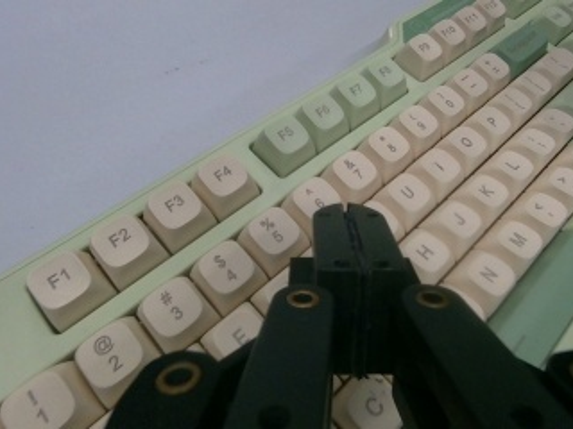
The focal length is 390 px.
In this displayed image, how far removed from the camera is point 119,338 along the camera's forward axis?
0.106 metres

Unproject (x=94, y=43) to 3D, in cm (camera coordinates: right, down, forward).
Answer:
(-11.5, -10.2, 23.6)

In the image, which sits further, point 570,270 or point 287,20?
point 287,20

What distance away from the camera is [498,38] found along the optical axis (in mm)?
195

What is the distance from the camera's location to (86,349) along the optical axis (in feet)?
0.342

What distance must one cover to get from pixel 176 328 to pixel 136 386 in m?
0.053

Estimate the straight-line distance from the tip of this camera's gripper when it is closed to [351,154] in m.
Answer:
0.043

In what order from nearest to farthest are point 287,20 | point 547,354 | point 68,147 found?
point 547,354 → point 68,147 → point 287,20

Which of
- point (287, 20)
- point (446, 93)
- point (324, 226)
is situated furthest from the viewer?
point (287, 20)

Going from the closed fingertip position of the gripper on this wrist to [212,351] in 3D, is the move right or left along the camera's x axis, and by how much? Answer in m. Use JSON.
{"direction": "left", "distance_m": 0.036}

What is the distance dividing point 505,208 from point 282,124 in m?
0.090

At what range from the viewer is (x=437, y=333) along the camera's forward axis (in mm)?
60

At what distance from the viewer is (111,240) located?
11.9 cm

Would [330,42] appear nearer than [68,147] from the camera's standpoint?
No

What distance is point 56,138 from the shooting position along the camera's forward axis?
19.4 cm

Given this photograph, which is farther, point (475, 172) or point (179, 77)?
point (179, 77)

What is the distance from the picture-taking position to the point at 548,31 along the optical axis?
0.198 metres

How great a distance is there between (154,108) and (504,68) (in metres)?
0.173

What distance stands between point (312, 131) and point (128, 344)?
0.095 meters

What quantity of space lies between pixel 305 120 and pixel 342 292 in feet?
0.293

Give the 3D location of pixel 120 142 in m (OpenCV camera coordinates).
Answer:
(-0.080, -0.035, 0.193)

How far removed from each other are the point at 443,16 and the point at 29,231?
22.5 centimetres

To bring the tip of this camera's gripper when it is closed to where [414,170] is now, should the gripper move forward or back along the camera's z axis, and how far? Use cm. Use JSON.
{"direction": "forward", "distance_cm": 3.3}

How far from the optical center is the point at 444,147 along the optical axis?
152mm

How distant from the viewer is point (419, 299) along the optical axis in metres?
0.069

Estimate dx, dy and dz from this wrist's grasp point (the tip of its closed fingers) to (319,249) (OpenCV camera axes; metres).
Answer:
(-0.008, 0.000, -0.030)

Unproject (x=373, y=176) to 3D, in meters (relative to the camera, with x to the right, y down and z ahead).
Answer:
(0.031, -0.014, 0.139)
